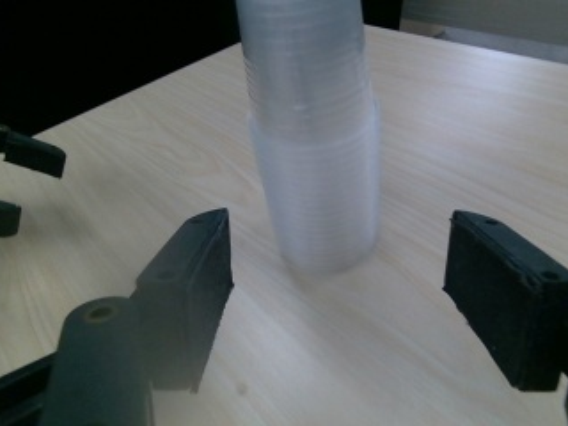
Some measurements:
Depth reading at the point at (x=528, y=105)?
Answer:
346mm
Which has the lower depth value, the point at (x=169, y=267) or the point at (x=91, y=210)?
Answer:
the point at (x=169, y=267)
In terms of distance from the camera, does the point at (x=364, y=393) exceed the point at (x=139, y=220)? Answer yes or no.
Answer:
no
If I'm looking through this camera, how far away is the point at (x=320, y=247)?
Answer:
228mm
Looking at this photo, what's the depth of the point at (x=458, y=345)?
Answer:
198mm
How far apart, point to point, are the point at (x=458, y=345) and the point at (x=528, y=105)?
Answer:
264mm
